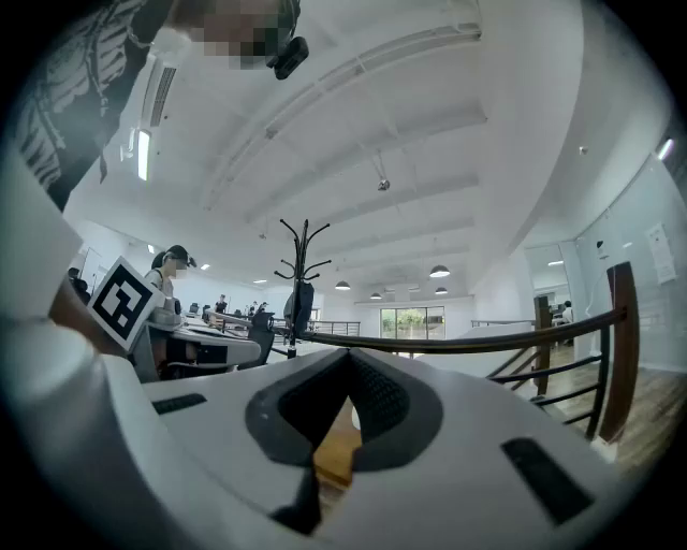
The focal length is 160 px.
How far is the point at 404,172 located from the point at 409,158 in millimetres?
321

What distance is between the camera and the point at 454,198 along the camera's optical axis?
3.040 m

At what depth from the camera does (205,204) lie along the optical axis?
3.142m

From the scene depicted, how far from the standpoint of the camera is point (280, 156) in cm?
241.6

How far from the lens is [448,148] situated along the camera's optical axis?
207.4 centimetres

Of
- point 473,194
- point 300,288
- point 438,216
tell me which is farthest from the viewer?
point 438,216

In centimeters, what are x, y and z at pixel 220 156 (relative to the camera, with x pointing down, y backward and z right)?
(-199.1, -203.0, -221.4)

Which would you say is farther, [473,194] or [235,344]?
[473,194]

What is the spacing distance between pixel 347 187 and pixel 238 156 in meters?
2.140

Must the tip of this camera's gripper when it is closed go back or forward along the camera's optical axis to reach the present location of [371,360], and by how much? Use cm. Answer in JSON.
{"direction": "back", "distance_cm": 2.1}

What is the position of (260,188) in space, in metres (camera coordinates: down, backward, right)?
(-1.802, -3.087, -1.919)

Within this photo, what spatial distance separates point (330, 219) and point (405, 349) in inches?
151.16

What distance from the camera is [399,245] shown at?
4913 mm

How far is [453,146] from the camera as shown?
201.4 centimetres

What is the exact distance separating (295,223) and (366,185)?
228.0 centimetres

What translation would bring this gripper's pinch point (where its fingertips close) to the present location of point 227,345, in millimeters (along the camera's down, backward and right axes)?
(25, -29, -118)

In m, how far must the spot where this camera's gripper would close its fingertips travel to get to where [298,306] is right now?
0.767

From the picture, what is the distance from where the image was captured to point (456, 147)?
2018mm

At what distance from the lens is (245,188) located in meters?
3.027

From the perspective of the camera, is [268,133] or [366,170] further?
[366,170]

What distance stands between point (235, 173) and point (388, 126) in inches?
109.57

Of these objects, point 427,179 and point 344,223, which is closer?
point 427,179

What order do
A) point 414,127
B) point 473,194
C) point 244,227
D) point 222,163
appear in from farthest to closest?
1. point 244,227
2. point 473,194
3. point 222,163
4. point 414,127

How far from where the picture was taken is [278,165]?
2.614 meters

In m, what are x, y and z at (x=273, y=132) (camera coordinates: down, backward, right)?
(-1.991, -1.792, -1.072)

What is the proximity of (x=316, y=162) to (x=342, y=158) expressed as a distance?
0.501 metres

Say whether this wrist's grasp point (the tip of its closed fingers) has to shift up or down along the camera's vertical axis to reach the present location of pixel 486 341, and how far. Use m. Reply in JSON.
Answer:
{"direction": "down", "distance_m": 0.315}
